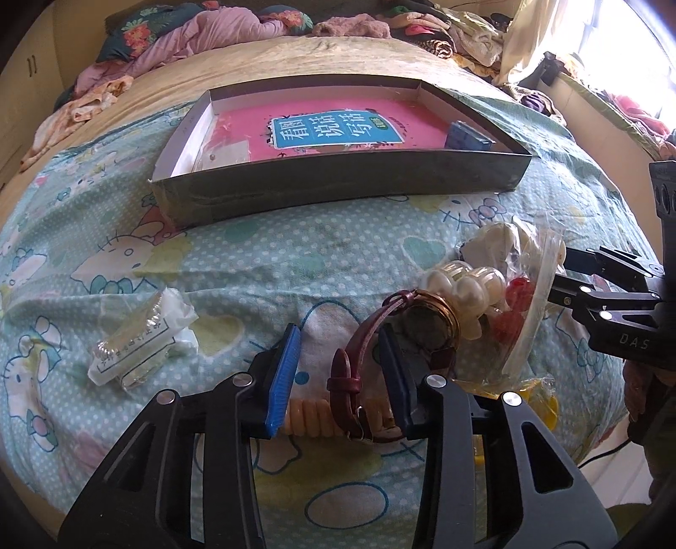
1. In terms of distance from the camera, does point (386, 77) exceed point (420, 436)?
Yes
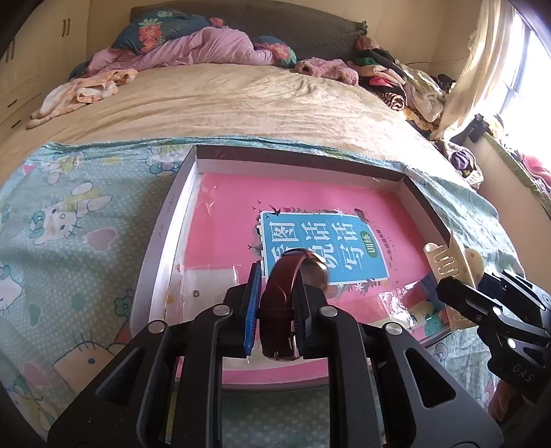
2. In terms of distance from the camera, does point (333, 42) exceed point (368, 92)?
Yes
